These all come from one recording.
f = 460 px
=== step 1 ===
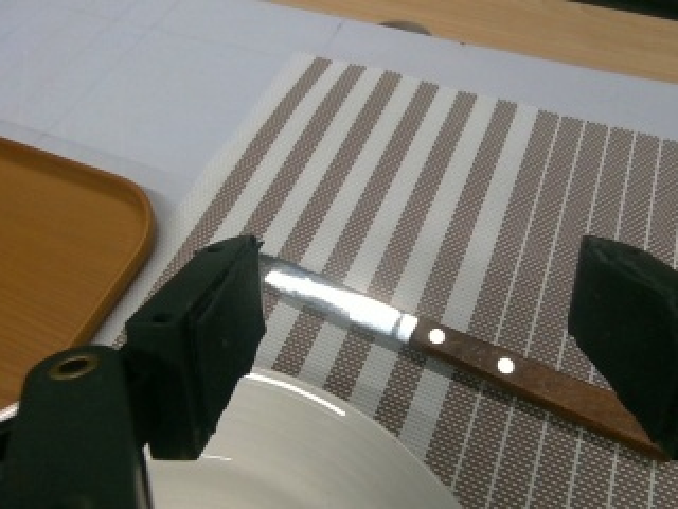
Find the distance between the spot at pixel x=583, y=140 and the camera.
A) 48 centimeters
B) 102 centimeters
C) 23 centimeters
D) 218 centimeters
C

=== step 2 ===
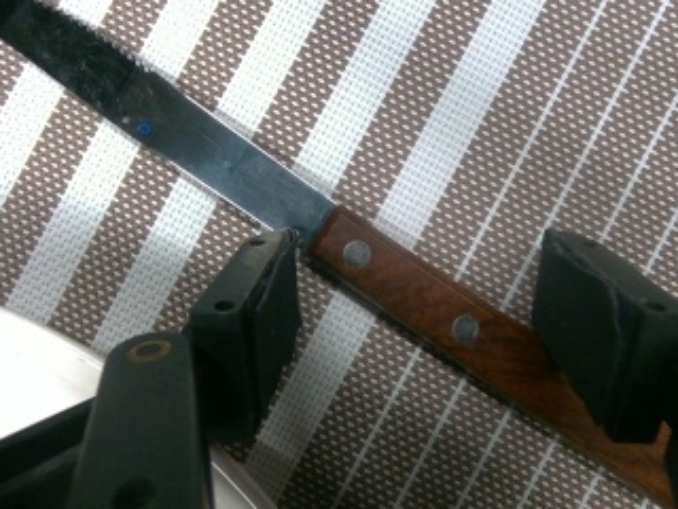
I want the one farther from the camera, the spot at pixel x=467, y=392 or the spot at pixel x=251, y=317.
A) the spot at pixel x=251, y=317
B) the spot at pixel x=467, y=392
B

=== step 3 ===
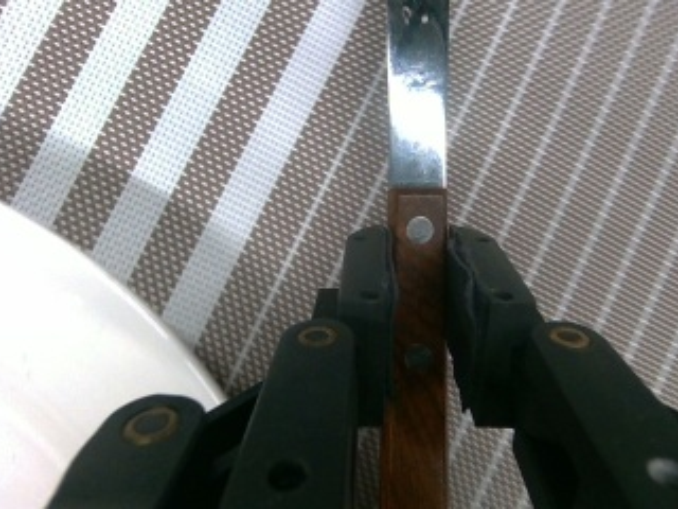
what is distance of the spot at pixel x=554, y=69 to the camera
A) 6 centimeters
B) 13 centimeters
B

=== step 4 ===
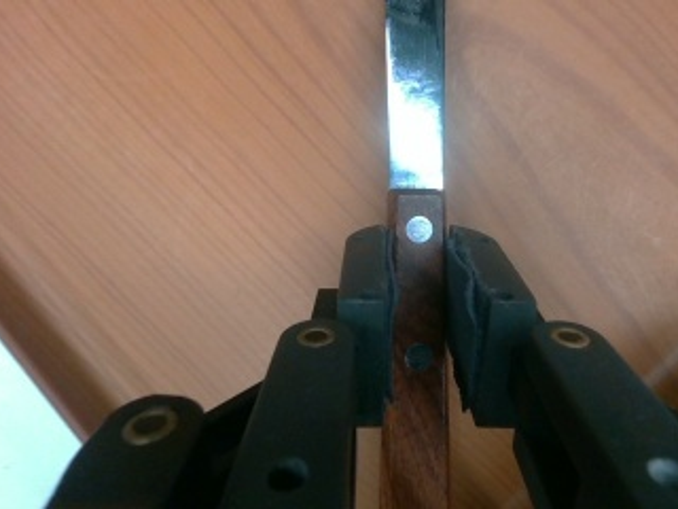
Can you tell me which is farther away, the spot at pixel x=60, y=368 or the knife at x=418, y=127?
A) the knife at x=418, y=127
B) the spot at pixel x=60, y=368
B

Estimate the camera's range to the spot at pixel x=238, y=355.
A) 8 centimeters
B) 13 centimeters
B

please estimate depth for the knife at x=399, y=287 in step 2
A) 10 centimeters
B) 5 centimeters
A

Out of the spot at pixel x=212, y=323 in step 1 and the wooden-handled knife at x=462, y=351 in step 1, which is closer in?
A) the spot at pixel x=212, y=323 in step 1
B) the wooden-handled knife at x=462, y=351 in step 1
A

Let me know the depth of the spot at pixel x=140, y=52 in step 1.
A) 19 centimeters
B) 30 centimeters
B

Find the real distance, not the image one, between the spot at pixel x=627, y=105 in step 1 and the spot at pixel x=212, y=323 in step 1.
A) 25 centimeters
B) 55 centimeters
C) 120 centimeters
A

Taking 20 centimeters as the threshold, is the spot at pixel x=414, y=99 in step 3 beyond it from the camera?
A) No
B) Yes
A

